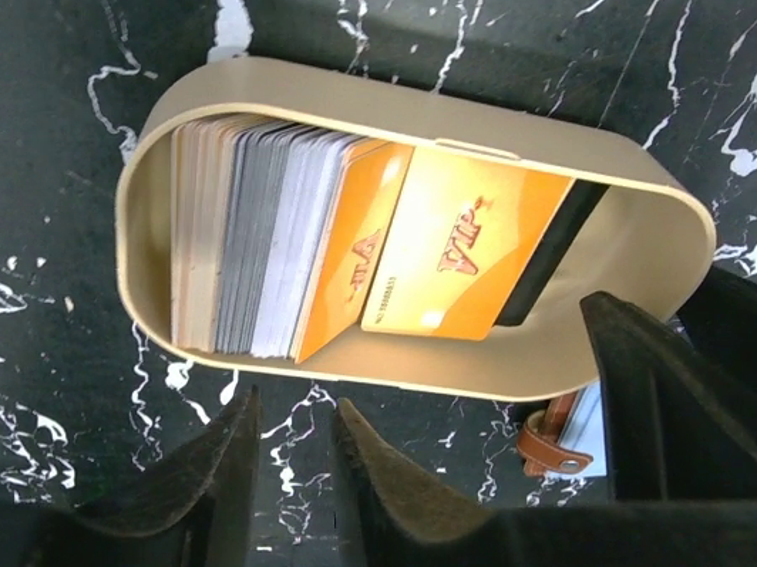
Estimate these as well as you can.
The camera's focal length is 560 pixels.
[request] you're the gripper. is the tan tray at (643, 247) less than 0.084 m from your fingertips?
A: Yes B: No
[reply] B
[request] What's the horizontal offset of the orange credit card at (473, 218) from the tool tip in this view?
A: 0.06 m to the right B: 0.06 m to the left
[reply] A
[request] What's the forward offset of the orange credit card at (473, 218) from the fingertips along the tool axis?
A: 0.10 m B: 0.14 m C: 0.07 m
[reply] C
